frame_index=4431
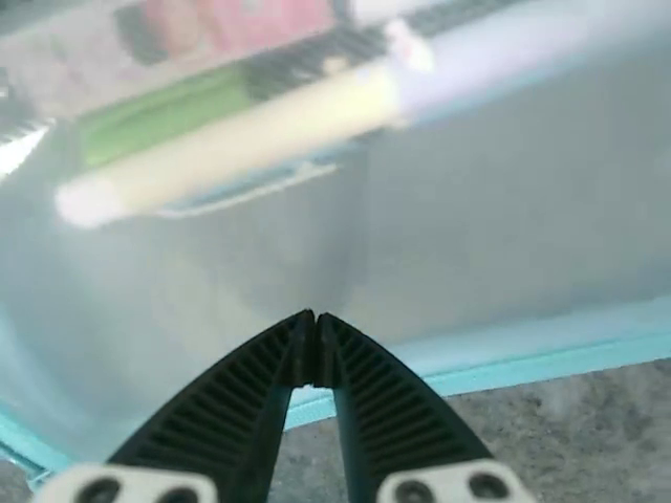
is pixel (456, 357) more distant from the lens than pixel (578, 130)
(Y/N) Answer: Y
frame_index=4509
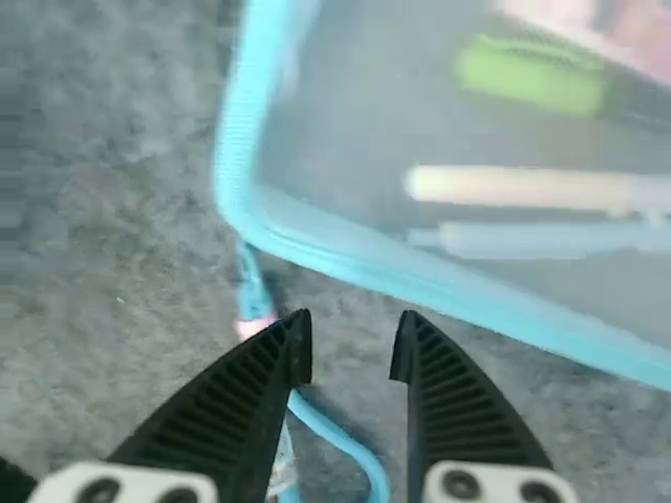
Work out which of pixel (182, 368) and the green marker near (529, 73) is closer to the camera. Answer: green marker near (529, 73)
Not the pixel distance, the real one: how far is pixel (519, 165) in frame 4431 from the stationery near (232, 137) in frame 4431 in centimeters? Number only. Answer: 7.1
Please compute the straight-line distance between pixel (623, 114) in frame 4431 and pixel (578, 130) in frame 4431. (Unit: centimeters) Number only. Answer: 1.0
